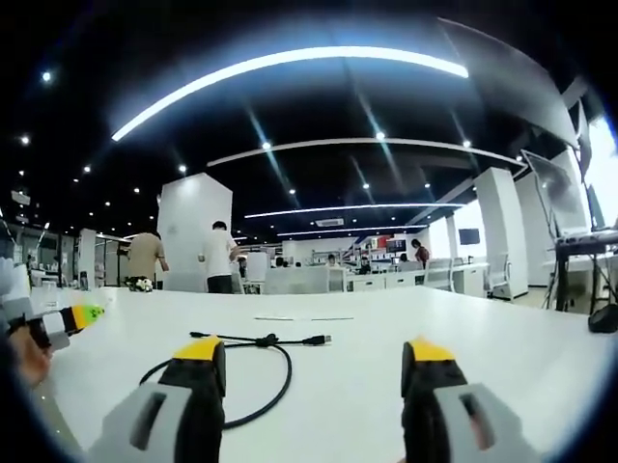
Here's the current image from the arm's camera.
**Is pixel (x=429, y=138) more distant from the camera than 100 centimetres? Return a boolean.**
True

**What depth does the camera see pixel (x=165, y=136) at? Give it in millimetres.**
Roughly 2255 millimetres

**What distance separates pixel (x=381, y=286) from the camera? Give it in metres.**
Roughly 2.383 metres

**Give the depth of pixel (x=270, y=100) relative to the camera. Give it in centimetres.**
Roughly 211.2 centimetres

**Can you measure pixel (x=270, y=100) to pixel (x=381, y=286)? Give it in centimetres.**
Roughly 279.3 centimetres

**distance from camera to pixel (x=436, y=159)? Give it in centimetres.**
Roughly 323.2 centimetres

